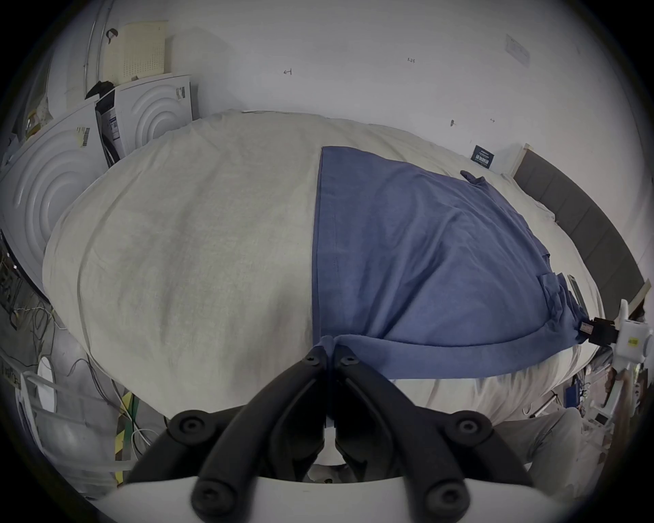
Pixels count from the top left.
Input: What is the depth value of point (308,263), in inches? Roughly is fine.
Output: 7 in
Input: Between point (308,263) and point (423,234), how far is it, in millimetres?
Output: 158 mm
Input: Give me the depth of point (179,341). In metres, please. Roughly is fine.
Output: 0.12 m
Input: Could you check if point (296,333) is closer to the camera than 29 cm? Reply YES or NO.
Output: YES
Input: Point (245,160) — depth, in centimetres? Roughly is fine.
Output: 33 cm
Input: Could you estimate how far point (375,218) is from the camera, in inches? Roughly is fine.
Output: 10 in
